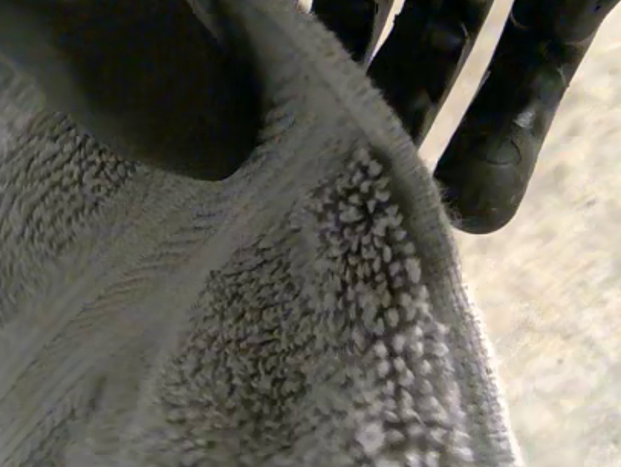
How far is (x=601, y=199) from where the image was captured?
2.162 feet

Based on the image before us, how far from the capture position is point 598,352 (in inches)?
25.94

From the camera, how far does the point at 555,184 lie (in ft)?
2.222

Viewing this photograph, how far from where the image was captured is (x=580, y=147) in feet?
2.190

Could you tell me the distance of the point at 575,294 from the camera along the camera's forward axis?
2.195 feet

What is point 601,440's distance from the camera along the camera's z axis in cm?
65.7

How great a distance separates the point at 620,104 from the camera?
0.652 meters

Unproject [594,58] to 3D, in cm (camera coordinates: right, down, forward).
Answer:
(30.7, -18.9, 66.2)

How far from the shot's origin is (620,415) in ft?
2.135

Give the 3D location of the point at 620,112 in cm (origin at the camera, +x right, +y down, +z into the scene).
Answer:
(33.0, -12.9, 65.2)

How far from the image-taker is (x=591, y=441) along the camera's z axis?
2.169ft

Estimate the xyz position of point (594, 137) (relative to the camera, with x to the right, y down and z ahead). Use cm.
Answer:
(30.7, -10.4, 66.2)
